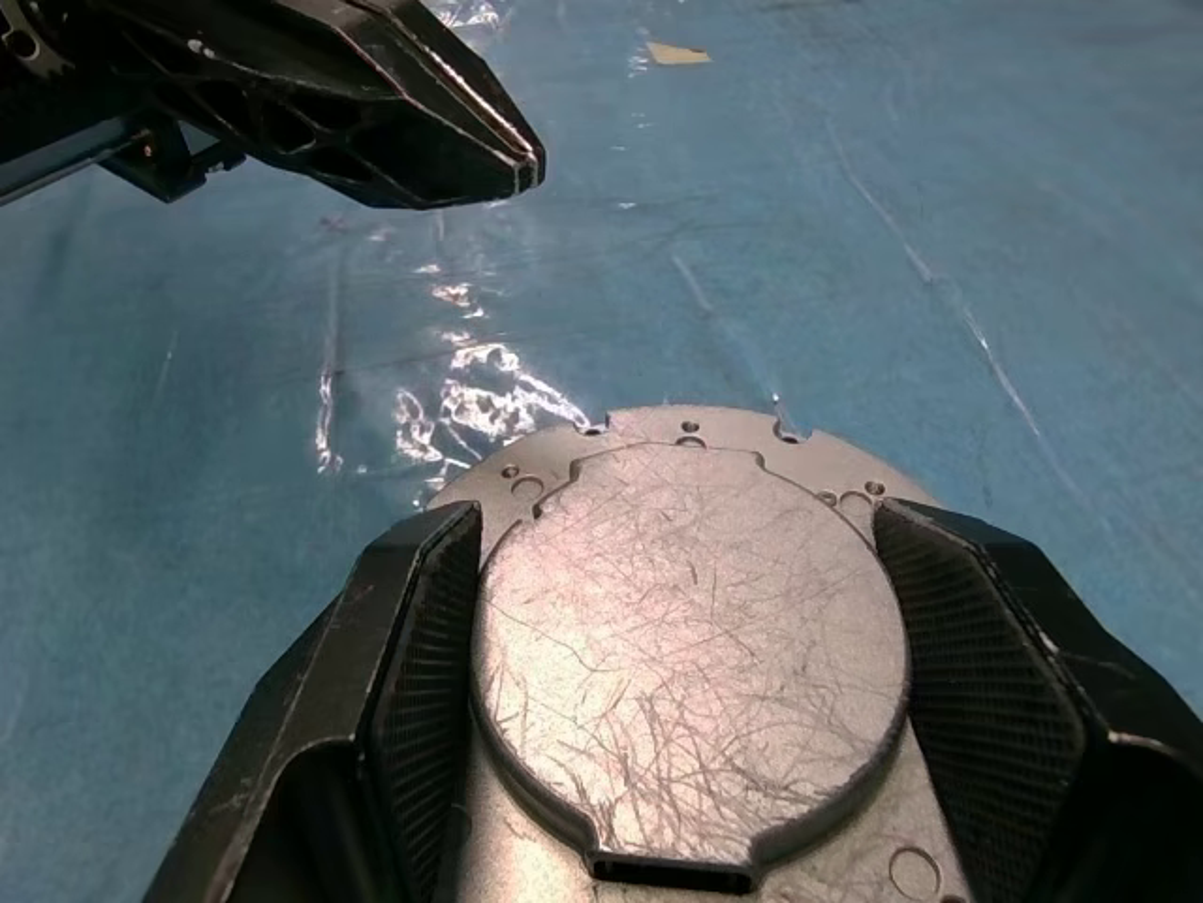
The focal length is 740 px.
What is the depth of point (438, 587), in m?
0.081
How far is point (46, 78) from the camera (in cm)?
11.8
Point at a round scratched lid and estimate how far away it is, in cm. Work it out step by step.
Position in the image: (690, 666)
Opposite edges: (476, 652), (906, 658)
Apparent span = √((906 - 476)² + (658 - 652)²) = 430 px
True span ≈ 5.0 cm
Depth = focal length × true span / apparent span = 740 × 5.0 / 430 = 8.6 cm
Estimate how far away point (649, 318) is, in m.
0.212
